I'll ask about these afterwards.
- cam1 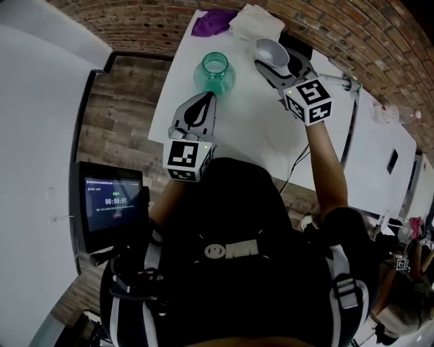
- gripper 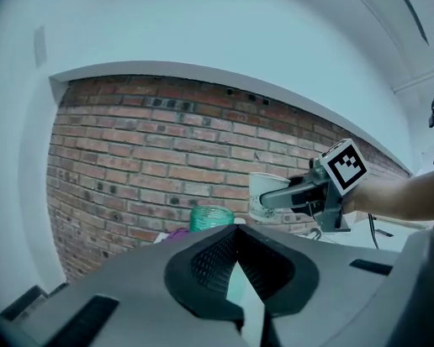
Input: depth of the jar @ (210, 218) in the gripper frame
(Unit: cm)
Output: 15.9
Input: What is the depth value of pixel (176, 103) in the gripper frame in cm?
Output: 52.5
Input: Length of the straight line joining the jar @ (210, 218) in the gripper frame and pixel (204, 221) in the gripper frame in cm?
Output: 0.8
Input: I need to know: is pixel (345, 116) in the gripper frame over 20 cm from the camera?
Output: yes
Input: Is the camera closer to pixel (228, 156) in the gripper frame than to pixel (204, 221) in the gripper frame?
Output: no
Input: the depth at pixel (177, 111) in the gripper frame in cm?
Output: 52.7
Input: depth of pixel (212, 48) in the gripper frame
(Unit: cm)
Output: 37.4
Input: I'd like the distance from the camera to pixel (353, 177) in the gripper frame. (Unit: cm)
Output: 12.7
